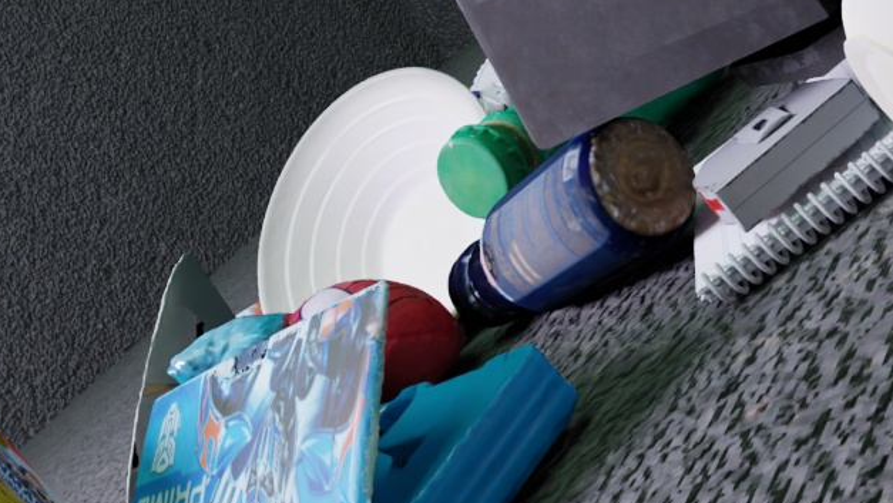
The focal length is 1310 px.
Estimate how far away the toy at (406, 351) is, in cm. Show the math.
Edges: (185, 347), (452, 368)
Real span ≈ 12.4 cm
Span in the image = √((452 − 185)² + (368 − 347)²) = 268 px
Depth = focal length × real span ÷ span in the image = 1310 × 12.4 ÷ 268 = 60.6 cm
